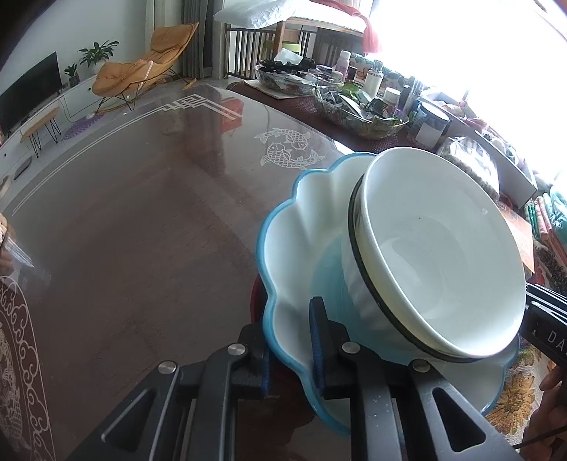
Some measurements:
The white bowl near column 449, row 259 nearer to the lens than the spot at column 447, row 116?
a) No
b) Yes
=> b) Yes
I'd like the distance from the camera to the spot at column 290, row 419.
a) 12.0 cm
b) 5.8 cm
c) 24.5 cm
=> a) 12.0 cm
I want to know how far the spot at column 103, row 223 is from the camera.
a) 34.9 cm
b) 20.0 cm
c) 11.5 cm
=> b) 20.0 cm
Compare the spot at column 295, row 276 with the spot at column 229, row 170: which one is closer to the camera?
a) the spot at column 295, row 276
b) the spot at column 229, row 170
=> a) the spot at column 295, row 276
Order the spot at column 425, row 349 and the spot at column 210, row 252 by distance to the camera: which is closest?
a) the spot at column 210, row 252
b) the spot at column 425, row 349
=> b) the spot at column 425, row 349
